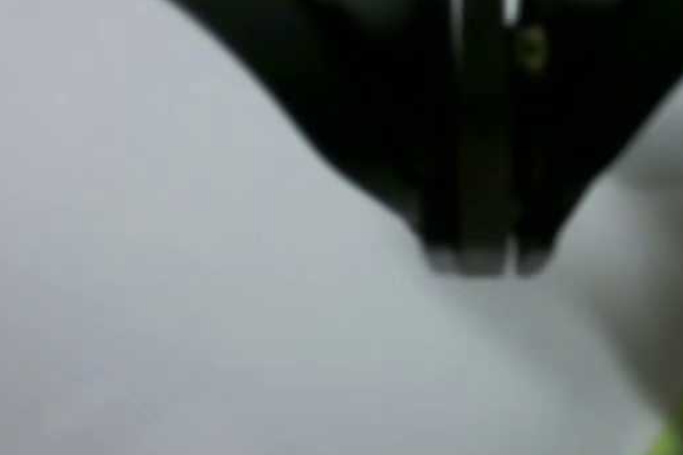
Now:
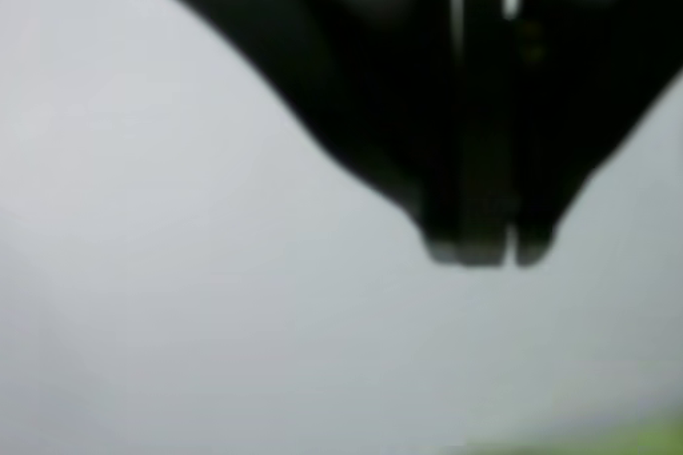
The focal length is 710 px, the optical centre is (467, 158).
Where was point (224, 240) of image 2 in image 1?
[30, 319]
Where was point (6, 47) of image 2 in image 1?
out of view
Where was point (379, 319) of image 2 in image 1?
[223, 397]
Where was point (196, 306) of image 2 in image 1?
out of view
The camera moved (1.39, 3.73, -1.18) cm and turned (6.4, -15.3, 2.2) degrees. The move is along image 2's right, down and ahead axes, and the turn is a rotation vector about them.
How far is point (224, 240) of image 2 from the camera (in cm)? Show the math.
Same point in image 1: (30, 319)
Lens distortion: too large to triangulate
Depth by eye ~ 19.4 cm
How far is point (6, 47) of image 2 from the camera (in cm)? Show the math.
Same point in image 1: out of view, so can't triangulate
Depth by eye ~ 19.7 cm
